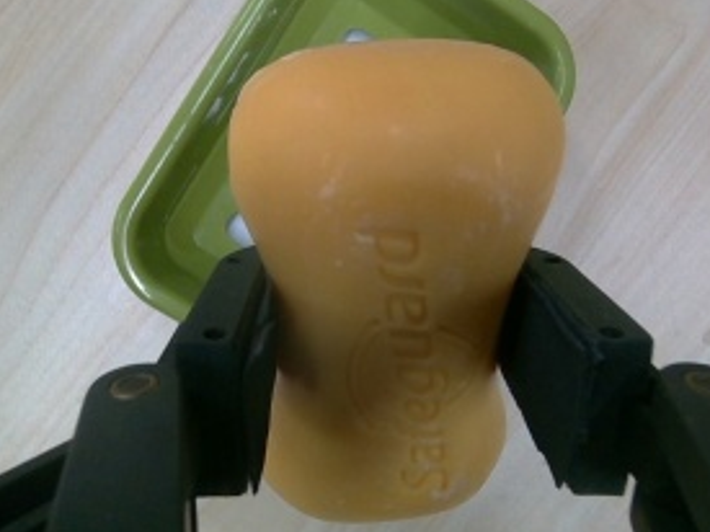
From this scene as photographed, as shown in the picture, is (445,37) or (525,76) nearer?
(525,76)

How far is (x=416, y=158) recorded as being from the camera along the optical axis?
0.072 metres

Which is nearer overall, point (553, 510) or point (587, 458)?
point (587, 458)

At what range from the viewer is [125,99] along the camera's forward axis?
0.590 ft

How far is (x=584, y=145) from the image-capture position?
202mm

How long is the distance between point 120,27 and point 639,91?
7.12 inches

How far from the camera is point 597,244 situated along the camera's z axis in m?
0.206

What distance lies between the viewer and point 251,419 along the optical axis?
0.076 m

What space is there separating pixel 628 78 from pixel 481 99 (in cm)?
15.7

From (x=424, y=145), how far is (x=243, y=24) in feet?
0.344

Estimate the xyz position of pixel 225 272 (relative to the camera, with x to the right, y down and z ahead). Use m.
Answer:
(-0.021, 0.001, 0.091)

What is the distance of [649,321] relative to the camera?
0.695 ft

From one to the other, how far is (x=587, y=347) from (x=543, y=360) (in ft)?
0.041

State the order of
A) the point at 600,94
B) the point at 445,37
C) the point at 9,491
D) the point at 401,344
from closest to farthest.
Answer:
the point at 9,491 < the point at 401,344 < the point at 445,37 < the point at 600,94

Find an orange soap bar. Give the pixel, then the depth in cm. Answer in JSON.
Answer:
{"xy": [396, 264], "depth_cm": 7.7}

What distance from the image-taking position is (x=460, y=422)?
0.092 metres

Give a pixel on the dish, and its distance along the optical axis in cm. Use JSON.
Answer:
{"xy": [205, 189], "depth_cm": 17.4}

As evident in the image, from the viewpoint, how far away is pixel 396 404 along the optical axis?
8.9 cm

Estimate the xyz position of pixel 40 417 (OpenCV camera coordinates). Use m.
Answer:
(-0.106, 0.051, 0.186)
